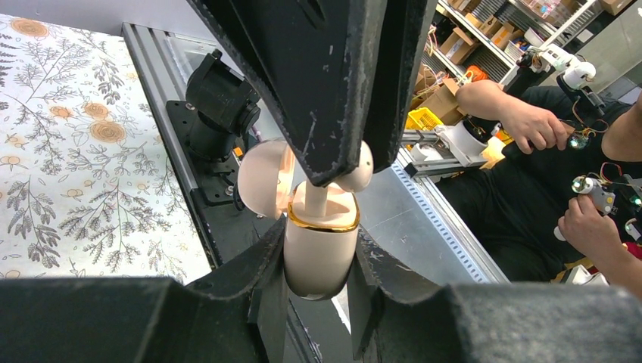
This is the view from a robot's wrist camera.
(1) Where along the depth axis is pixel (478, 178), counting from the camera?
Solution: 1.004 m
(2) Need depth of pixel (316, 139) from the camera.
Solution: 0.079 m
(3) Find which of pixel (326, 305) and pixel (625, 299) lies farther from the camera.
Solution: pixel (326, 305)
(4) Looking at this photo, what's the depth of pixel (257, 192)?
Solution: 0.104 m
(5) what is distance between pixel (405, 138) and pixel (469, 144)
Solution: 0.229 m
(6) Report the point-to-point distance between pixel (478, 178) and pixel (316, 139).
Solution: 1.045 m
(7) Tell me the distance between the camera and pixel (469, 144).
Solution: 0.945 m
(8) Tell me how far it is between pixel (625, 299) and pixel (326, 305).
Solution: 0.421 m
